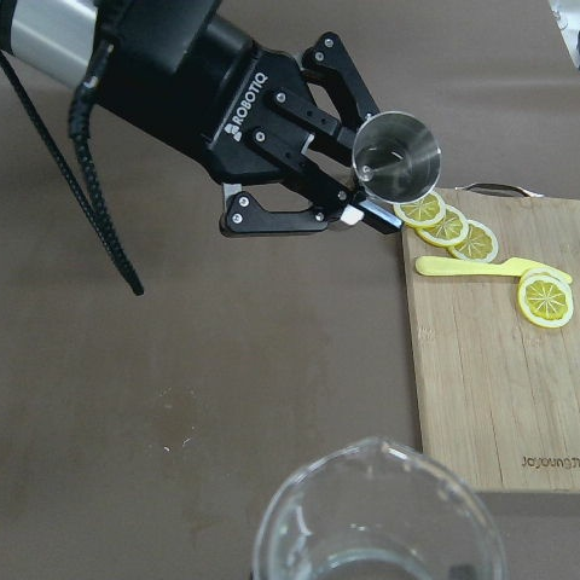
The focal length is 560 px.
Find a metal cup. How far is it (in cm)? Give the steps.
Position in the image: (396, 154)
Edge pixels: (396, 111), (396, 202)
Span in the image = 202 − 111 = 91 px
Real span ≈ 5.0 cm
Depth = focal length × real span ÷ span in the image = 560 × 5.0 ÷ 91 = 30.8 cm
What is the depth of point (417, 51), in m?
0.773
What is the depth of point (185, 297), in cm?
54.4
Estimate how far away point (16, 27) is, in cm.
29.3
